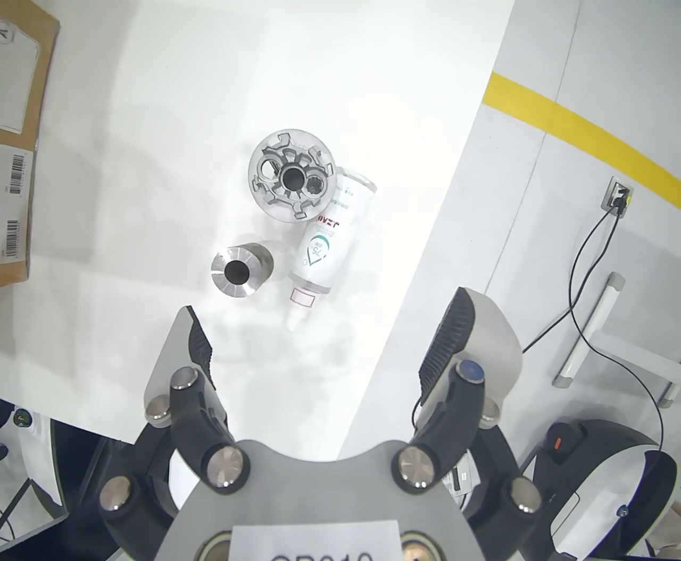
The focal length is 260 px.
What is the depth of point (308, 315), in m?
0.25
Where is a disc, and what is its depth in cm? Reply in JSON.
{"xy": [293, 178], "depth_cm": 17.0}
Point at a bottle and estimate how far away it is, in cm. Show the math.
Pixel: (331, 239)
Edges: (304, 231), (348, 251)
Span in pixels = √((348 − 304)² + (251 − 231)²) = 48 px
Real span ≈ 3.9 cm
Depth = focal length × real span ÷ span in pixels = 260 × 3.9 ÷ 48 = 21.1 cm
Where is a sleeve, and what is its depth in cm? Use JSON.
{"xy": [242, 267], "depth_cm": 19.5}
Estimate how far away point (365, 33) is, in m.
0.20
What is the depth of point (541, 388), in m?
1.02
